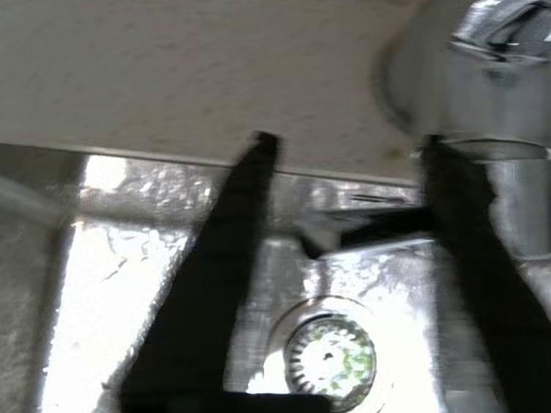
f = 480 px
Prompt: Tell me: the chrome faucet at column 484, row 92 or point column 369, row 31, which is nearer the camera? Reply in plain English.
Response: The chrome faucet at column 484, row 92.

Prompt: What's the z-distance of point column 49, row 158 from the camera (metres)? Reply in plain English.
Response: 0.229 m.

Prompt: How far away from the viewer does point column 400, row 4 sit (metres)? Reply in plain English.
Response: It's about 0.210 m away.

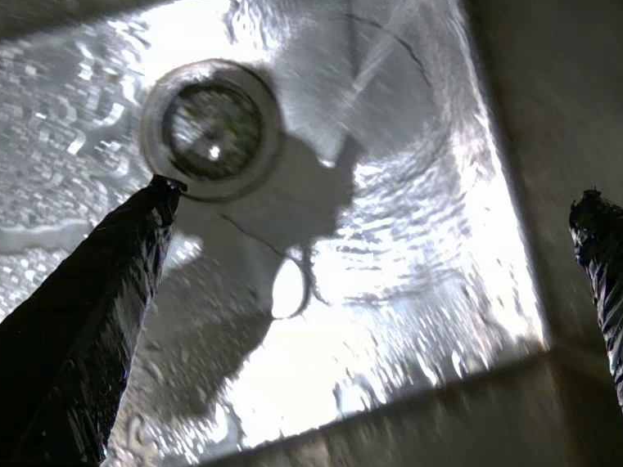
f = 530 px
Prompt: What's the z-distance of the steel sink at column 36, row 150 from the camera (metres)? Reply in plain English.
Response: 0.429 m.

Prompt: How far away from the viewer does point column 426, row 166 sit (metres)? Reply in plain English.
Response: It's about 0.443 m away.

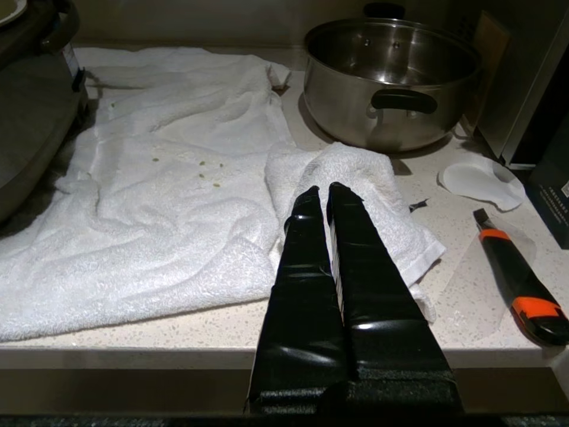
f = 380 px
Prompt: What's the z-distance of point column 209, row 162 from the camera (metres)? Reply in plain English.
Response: 0.504 m.

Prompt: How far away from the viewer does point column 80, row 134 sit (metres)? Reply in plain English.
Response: It's about 0.523 m away.

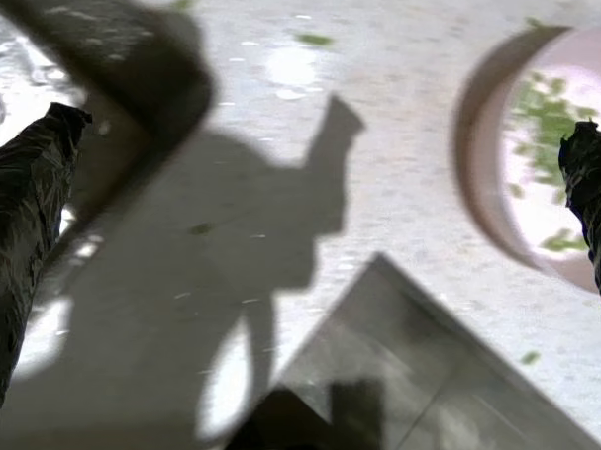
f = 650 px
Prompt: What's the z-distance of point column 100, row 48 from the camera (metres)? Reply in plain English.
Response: 0.283 m.

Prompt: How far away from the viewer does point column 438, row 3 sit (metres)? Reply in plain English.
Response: It's about 0.315 m away.

